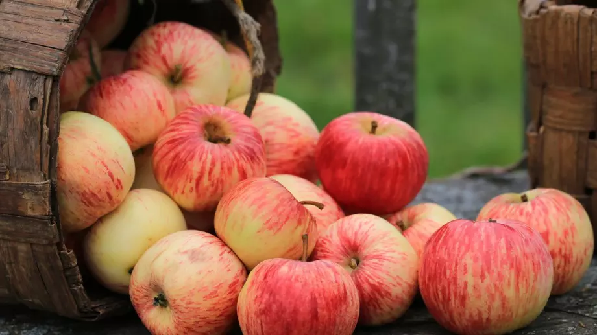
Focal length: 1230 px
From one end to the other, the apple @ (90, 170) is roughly 0.06m.
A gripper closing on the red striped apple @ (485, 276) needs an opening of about 0.08m.
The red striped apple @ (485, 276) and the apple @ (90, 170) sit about 0.23m from each other.
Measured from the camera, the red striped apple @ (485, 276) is 0.68m away.
